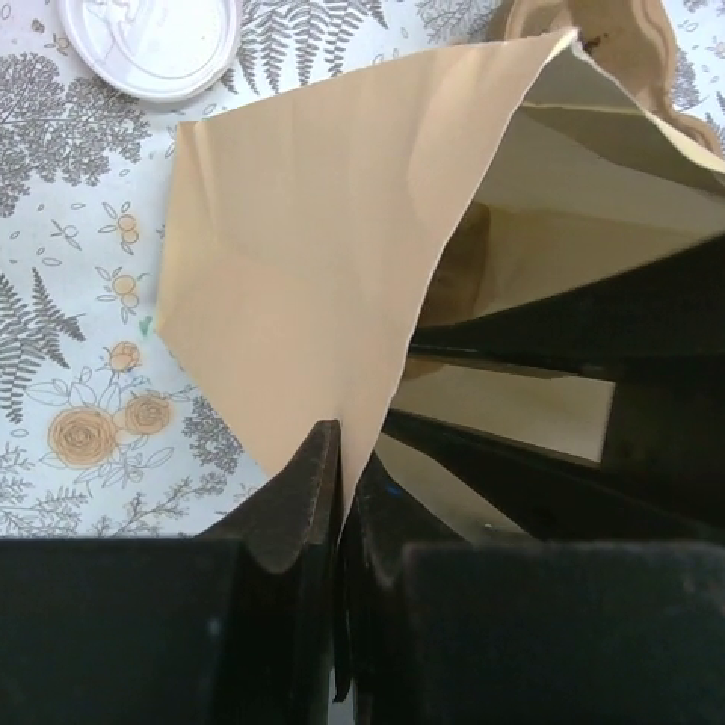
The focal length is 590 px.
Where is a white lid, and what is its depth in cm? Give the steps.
Pixel: (162, 52)
Endpoints: (77, 51), (234, 51)
Size in the image = 234 - 77 = 157 px
True size ≈ 8.2 cm
Depth = focal length · true size / size in the image = 590 · 8.2 / 157 = 30.8 cm
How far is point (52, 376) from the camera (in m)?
0.355
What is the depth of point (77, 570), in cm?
3.3
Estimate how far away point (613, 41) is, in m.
0.356
